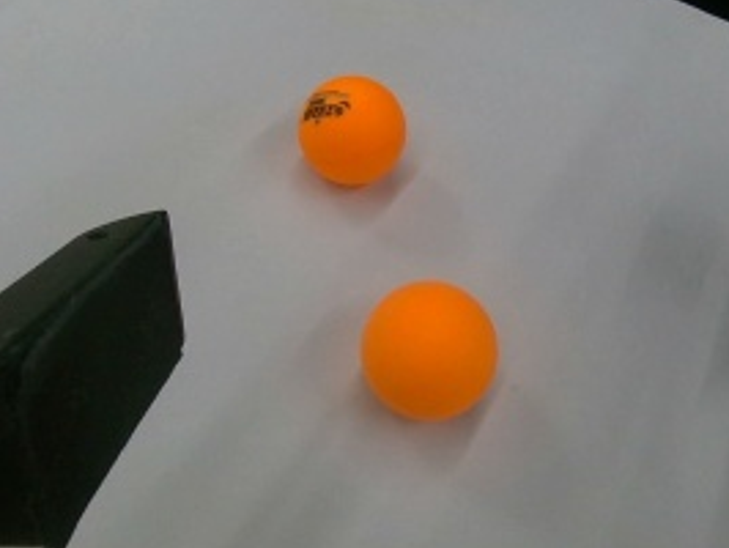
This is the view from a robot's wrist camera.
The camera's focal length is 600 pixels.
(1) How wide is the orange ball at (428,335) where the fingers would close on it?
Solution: Around 3.8 cm
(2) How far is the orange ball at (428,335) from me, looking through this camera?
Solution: Around 16.4 cm
